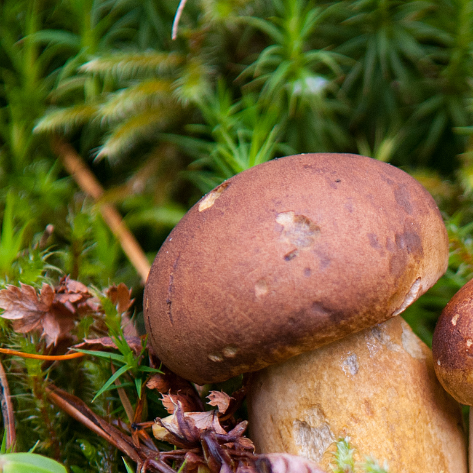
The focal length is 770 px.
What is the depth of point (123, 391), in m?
0.165
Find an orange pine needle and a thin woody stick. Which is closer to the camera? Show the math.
Orange pine needle: pixel (36, 355), depth ≈ 16.0 cm
Thin woody stick: pixel (104, 207), depth ≈ 19.4 cm
Compare the depths: 16.0 < 19.4
Closer to the camera: orange pine needle
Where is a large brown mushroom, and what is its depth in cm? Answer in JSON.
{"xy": [309, 301], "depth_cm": 13.2}
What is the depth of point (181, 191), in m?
0.205
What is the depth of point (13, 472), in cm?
13.5
